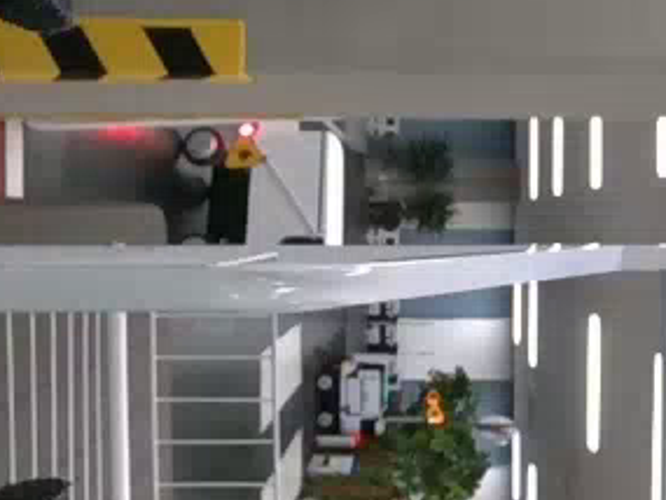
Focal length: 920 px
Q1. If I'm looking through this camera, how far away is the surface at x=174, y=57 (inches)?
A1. From the viewpoint of this photo, the surface at x=174, y=57 is 63.8 in away.

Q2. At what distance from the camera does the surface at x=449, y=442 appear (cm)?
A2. The range from the camera to the surface at x=449, y=442 is 908.4 cm.

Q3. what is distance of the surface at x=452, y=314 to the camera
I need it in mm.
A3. The distance from the camera to the surface at x=452, y=314 is 12834 mm.

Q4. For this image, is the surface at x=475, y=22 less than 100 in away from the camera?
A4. yes

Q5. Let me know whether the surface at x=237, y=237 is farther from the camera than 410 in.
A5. no

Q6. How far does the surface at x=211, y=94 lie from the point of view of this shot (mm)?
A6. Looking through the camera, the surface at x=211, y=94 is about 1867 mm away.

